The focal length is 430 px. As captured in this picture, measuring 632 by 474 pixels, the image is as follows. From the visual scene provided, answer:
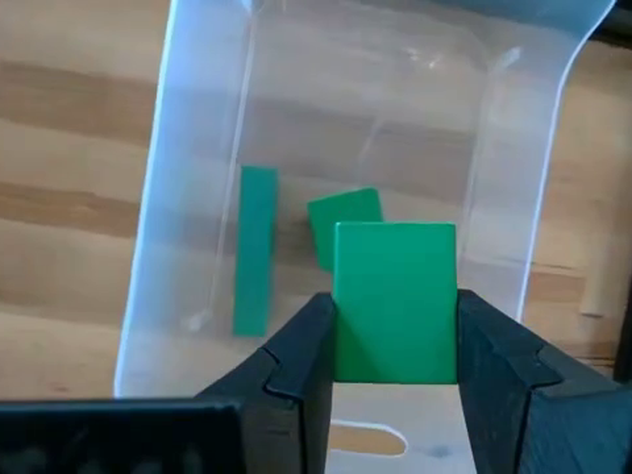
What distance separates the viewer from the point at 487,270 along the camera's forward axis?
0.218 m

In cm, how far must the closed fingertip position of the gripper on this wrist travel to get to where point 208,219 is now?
13.1

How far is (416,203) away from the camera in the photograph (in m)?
0.215

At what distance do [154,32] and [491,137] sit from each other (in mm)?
173

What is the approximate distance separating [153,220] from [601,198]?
0.232 m

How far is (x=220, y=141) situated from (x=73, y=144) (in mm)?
68

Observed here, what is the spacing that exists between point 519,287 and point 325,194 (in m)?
0.114

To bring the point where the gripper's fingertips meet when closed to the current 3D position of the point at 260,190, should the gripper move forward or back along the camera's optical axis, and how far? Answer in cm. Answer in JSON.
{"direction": "forward", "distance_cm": 7.8}

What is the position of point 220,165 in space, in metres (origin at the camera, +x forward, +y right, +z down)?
(0.212, -0.046, -0.035)

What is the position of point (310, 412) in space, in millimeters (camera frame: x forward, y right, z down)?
(72, -1, 30)

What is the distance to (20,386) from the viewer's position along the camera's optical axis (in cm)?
21.7

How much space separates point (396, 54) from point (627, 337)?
198 mm

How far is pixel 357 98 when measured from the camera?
0.211 m

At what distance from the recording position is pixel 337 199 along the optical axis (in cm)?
17.9

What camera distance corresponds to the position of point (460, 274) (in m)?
0.218

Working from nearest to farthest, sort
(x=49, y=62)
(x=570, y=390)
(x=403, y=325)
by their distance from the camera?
(x=570, y=390)
(x=403, y=325)
(x=49, y=62)

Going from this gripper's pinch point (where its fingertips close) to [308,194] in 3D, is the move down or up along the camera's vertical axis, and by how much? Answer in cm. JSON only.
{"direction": "up", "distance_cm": 4.0}

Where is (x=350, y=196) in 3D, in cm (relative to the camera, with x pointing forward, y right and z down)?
(18.0, 1.5, -1.7)

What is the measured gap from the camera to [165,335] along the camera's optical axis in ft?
0.714

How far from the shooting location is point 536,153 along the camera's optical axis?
0.215 metres

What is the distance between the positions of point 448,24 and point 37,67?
197 millimetres

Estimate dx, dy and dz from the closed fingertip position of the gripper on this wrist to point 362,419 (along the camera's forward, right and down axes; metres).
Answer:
(0.116, 0.006, 0.078)

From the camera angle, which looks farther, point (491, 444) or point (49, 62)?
point (49, 62)

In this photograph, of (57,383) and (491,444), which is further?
(57,383)

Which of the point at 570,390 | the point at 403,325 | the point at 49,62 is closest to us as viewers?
the point at 570,390

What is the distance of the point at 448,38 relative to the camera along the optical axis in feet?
0.691

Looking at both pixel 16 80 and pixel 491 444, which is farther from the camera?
pixel 16 80
